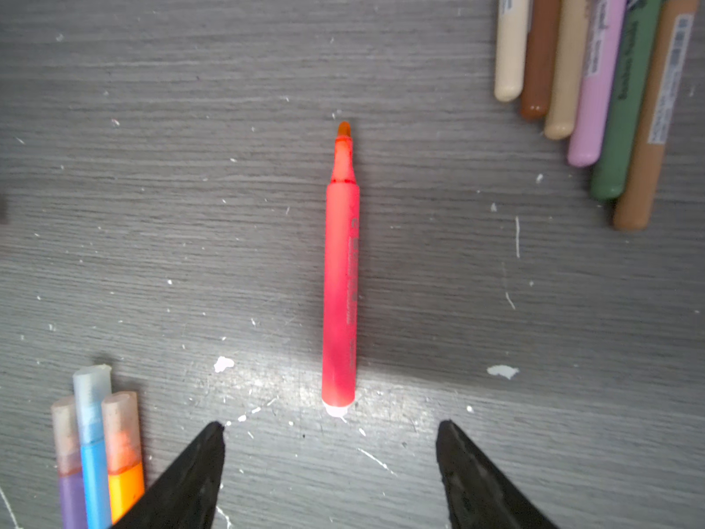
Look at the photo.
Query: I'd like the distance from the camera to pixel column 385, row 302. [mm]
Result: 141 millimeters
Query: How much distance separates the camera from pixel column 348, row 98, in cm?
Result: 13.8 centimeters
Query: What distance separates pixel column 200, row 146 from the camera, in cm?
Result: 14.7 centimeters
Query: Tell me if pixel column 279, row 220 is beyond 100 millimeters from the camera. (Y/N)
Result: Y
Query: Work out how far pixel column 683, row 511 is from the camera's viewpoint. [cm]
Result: 13.2 centimeters
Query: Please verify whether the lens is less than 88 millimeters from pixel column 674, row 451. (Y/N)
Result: N
